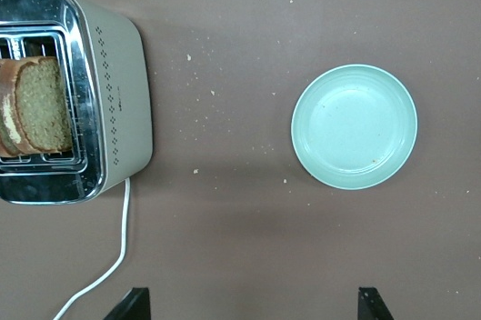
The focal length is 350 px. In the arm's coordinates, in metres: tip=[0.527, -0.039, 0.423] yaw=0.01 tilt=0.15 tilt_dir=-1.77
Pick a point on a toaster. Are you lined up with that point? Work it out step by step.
Toaster: at (31, 18)
Going straight down, the gripper lands at: (279, 137)
Error right in the image ≈ -0.256 m
Error up in the image ≈ 0.166 m
Image right, in the arm's axes = (cos(yaw), sin(yaw)) = (cos(0.01), sin(0.01)) = (1.000, 0.010)
Image up, in the arm's axes = (-sin(yaw), cos(yaw)) = (-0.010, 1.000)
Move = error right × image right + error up × image up = -0.256 × (1.000, 0.010) + 0.166 × (-0.010, 1.000) = (-0.258, 0.163) m
Target = tip + move = (0.527, -0.039) + (-0.258, 0.163) = (0.269, 0.124) m
Distance to move = √((-0.258)² + 0.163²) = 0.305 m
Lined up (within 0.02 m)? 0.305 ≥ 0.02, so no
